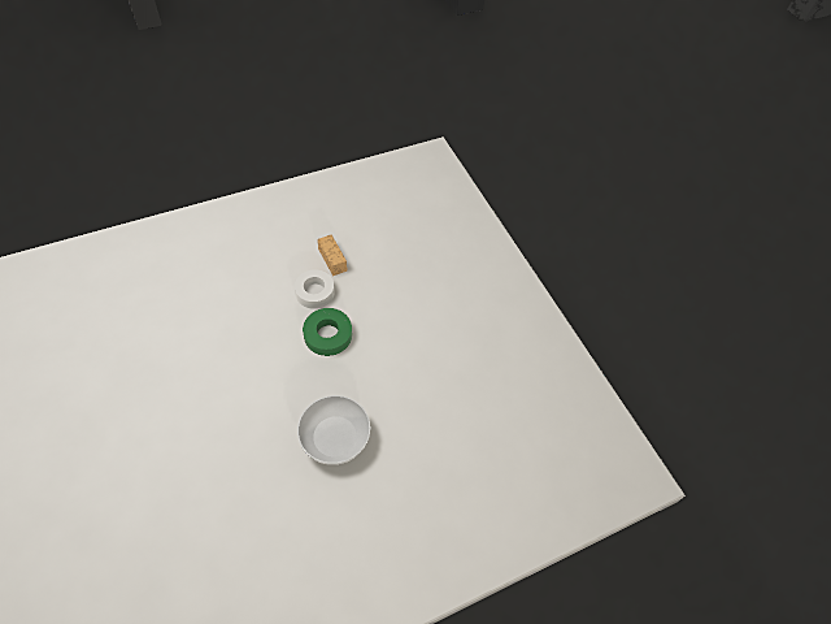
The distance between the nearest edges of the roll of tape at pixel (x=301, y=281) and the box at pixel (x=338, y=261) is 1.1 centimeters.
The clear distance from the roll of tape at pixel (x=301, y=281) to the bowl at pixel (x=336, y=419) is 16.3 centimeters.
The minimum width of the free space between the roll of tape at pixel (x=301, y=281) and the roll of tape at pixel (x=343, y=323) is 1.4 centimeters.
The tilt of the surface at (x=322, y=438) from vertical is 90°.
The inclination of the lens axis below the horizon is 57°.
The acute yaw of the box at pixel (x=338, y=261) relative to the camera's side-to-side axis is 63°.
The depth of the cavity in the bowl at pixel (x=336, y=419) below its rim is 2.6 centimeters.
